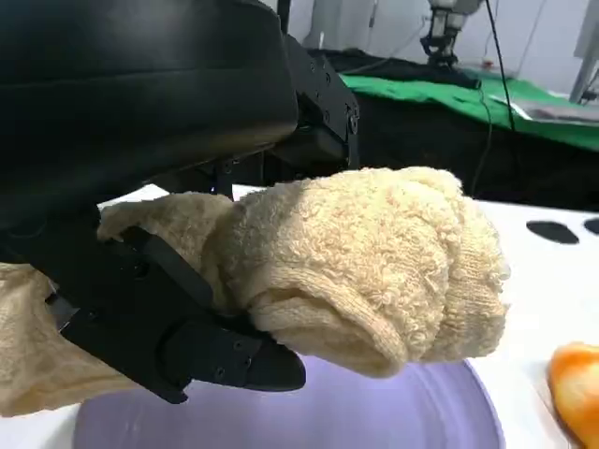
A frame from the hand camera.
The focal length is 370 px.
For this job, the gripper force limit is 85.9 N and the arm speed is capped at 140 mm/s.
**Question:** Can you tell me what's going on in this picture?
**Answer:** A black robotic gripper is holding a cream-coloured terry towel above a purple, rounded object on a white table, with an orange item at the right edge and a green cloth in the background.

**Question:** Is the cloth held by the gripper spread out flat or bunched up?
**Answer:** Bunched up

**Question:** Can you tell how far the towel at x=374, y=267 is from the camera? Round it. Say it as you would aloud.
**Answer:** Nine centimetres.

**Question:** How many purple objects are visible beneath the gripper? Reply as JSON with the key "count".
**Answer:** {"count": 1}

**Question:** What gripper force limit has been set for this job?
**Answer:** 85.9 N

